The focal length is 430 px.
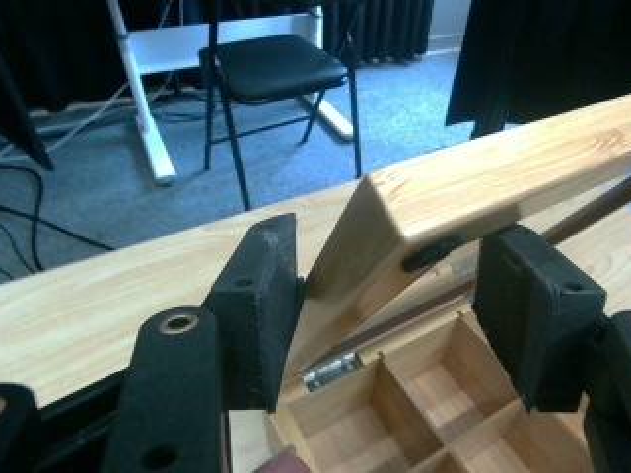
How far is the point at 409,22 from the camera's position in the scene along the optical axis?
2.269 metres

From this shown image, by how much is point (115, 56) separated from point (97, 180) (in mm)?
611

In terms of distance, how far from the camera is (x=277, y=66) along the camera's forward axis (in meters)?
1.237

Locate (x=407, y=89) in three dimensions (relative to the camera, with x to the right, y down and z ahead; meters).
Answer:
(0.466, -0.742, 2.130)

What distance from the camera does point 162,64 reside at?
5.624 feet

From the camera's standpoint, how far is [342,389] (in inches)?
10.97

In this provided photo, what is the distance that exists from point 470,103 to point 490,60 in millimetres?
157

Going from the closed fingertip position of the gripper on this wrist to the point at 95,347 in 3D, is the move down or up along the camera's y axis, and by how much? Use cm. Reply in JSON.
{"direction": "down", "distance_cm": 8.5}

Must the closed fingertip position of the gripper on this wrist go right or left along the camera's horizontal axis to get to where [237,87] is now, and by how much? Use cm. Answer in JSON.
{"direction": "left", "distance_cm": 22.0}

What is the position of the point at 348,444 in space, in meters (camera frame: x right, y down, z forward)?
(0.024, 0.148, 0.302)

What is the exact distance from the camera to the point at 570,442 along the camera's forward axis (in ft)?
0.810

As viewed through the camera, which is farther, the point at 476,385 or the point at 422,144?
the point at 422,144

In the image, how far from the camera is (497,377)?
11.32 inches

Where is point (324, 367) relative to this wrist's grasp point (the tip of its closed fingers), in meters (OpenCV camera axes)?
(-0.012, 0.076, 0.160)

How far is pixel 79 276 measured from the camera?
1.407 ft

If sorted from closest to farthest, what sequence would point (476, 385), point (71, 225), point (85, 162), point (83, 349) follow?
point (476, 385)
point (83, 349)
point (71, 225)
point (85, 162)

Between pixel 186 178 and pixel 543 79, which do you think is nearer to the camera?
pixel 543 79

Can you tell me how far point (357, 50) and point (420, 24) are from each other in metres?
0.396

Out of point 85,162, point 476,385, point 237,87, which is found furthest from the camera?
point 85,162

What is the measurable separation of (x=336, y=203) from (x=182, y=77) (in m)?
1.725

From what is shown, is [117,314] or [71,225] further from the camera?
[71,225]

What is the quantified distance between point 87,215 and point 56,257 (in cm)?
18.3

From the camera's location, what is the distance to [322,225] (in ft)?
1.591

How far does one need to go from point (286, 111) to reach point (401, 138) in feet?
1.720

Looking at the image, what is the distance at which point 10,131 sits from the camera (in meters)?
1.404

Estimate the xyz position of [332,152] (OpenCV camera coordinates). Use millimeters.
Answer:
(70, -330, 1692)

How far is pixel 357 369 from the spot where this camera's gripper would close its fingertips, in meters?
0.178
